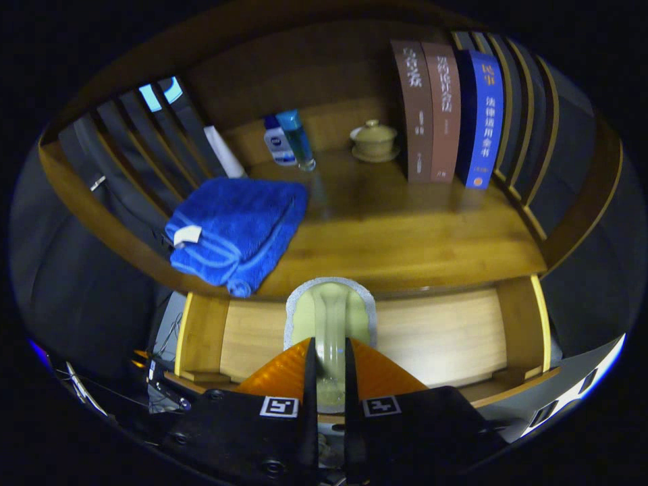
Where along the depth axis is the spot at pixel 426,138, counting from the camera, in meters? 0.232 m
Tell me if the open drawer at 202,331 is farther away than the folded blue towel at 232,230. yep
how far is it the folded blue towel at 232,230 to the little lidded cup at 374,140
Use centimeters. 25.6 cm
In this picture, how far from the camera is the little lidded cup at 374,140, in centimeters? 30.5 cm
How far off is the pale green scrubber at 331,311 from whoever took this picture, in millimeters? 140 mm
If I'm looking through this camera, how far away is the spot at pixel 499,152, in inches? 9.0 in
